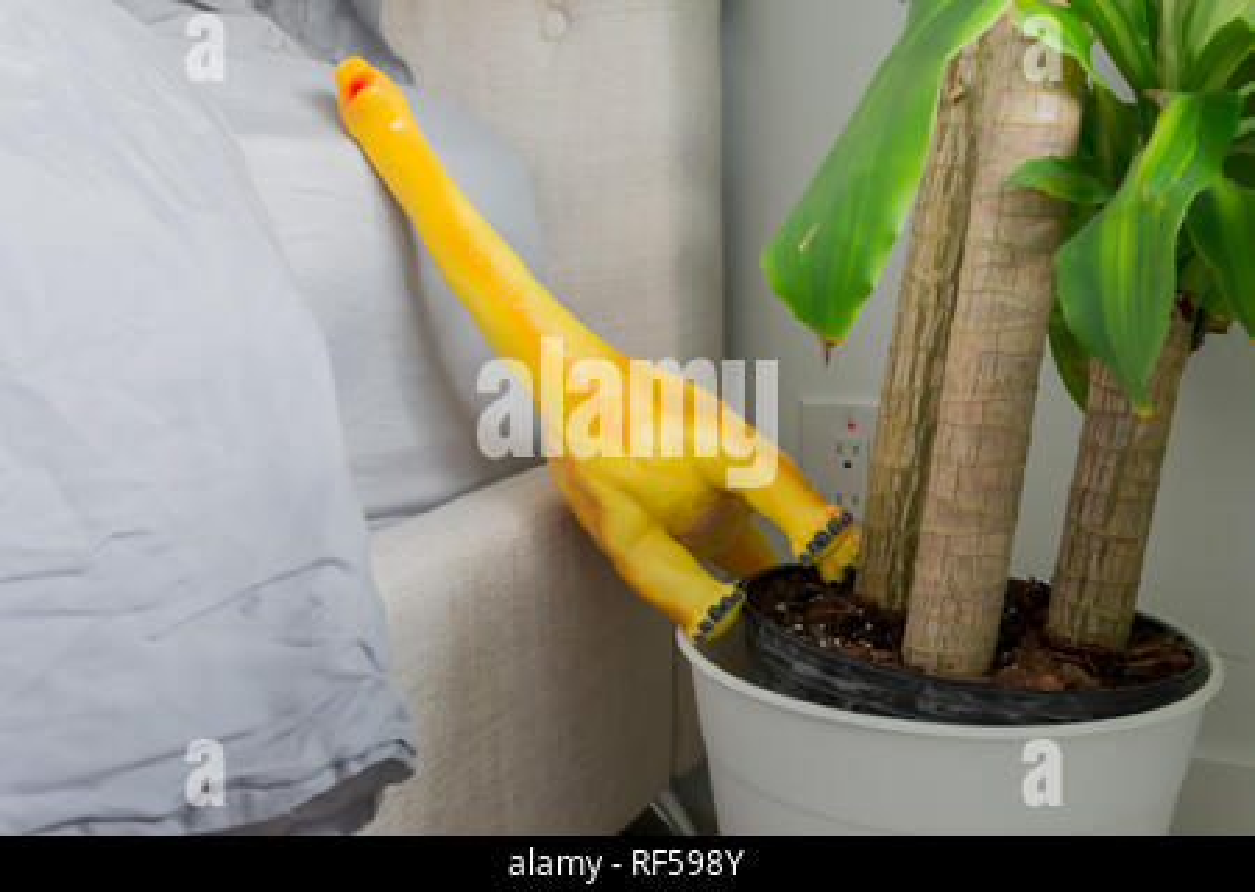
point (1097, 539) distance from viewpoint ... 99 centimeters
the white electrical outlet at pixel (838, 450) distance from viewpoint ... 133 centimeters
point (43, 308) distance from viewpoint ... 76 centimeters
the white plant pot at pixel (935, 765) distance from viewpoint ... 90 centimeters
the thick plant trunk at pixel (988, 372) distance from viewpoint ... 92 centimeters
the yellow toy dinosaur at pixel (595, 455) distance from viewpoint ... 105 centimeters
